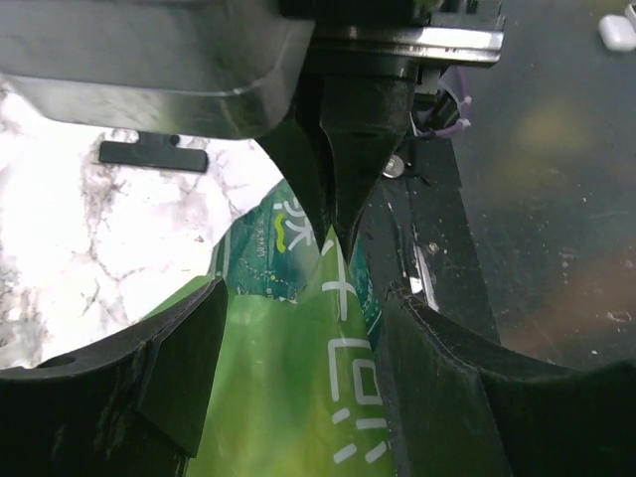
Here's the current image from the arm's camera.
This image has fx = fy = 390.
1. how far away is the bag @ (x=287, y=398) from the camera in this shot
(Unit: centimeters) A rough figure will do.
Roughly 16 centimeters from the viewpoint.
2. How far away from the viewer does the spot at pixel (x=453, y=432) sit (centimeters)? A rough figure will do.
7 centimeters, roughly.
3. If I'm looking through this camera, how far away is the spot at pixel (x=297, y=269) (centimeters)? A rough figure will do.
Maybe 22 centimeters.
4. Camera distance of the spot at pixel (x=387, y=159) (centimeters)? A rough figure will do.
The depth is 12 centimeters.
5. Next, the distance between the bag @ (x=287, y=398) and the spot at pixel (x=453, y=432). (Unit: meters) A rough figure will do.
It's about 0.10 meters.
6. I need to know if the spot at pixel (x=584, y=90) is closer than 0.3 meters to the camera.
no
